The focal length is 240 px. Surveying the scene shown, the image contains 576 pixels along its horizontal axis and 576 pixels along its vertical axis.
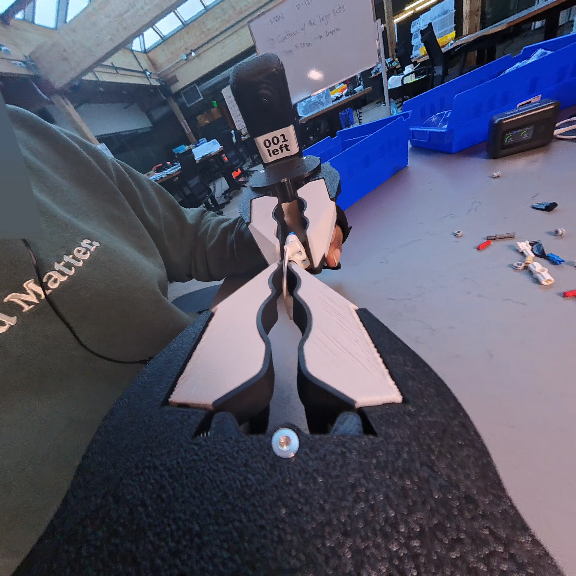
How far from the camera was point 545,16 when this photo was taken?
2005 millimetres

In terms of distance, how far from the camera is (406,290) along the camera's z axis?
0.851 ft

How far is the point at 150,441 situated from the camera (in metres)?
0.056

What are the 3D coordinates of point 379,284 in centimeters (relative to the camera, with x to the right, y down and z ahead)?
(10.8, -0.4, 28.3)

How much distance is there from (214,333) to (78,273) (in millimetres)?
187

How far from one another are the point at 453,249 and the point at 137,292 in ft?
1.143

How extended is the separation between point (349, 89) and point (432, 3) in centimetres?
462.8

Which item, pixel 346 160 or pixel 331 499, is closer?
pixel 331 499

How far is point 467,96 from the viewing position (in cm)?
43.2

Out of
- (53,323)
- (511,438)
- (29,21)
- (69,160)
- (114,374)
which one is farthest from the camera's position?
(29,21)

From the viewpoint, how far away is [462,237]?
0.292 metres

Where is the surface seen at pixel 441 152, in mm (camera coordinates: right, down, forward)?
(336, -298, 531)

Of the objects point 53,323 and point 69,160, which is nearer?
point 53,323

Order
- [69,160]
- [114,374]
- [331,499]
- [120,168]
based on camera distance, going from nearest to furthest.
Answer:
1. [331,499]
2. [114,374]
3. [69,160]
4. [120,168]

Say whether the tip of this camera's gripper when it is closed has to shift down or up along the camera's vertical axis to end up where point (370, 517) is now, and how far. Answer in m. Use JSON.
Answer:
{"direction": "down", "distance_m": 0.054}

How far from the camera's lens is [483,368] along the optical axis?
17.4cm

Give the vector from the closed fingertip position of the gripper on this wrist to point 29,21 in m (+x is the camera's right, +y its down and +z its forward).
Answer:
(-4.272, -4.401, 3.846)

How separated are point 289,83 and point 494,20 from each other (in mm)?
5459

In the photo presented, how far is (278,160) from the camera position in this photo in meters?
0.253

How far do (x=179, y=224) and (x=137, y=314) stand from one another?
208 millimetres

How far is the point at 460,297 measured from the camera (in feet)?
0.745

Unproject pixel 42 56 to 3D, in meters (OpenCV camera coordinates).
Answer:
(-3.976, -3.743, 3.908)

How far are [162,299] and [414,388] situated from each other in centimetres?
26.4

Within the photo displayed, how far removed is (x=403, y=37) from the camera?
16.134ft

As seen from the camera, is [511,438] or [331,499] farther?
[511,438]

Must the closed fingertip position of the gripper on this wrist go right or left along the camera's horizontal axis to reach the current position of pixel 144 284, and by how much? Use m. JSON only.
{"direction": "left", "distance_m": 0.149}

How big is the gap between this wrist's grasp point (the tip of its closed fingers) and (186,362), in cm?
9.2
